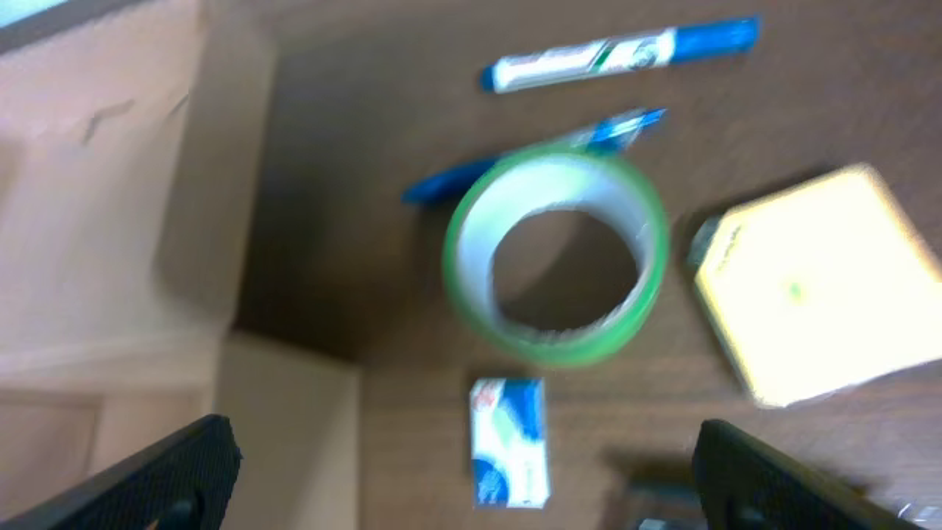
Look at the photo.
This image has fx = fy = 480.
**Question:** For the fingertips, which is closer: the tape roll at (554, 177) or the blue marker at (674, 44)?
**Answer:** The tape roll.

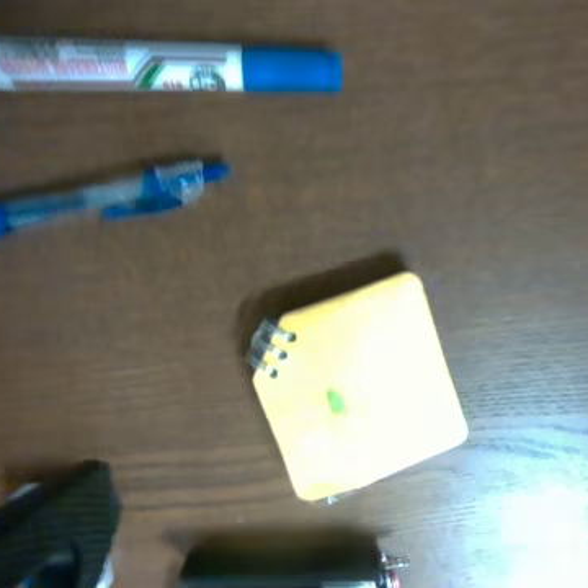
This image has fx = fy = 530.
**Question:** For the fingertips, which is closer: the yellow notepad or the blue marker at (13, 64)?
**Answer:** The yellow notepad.

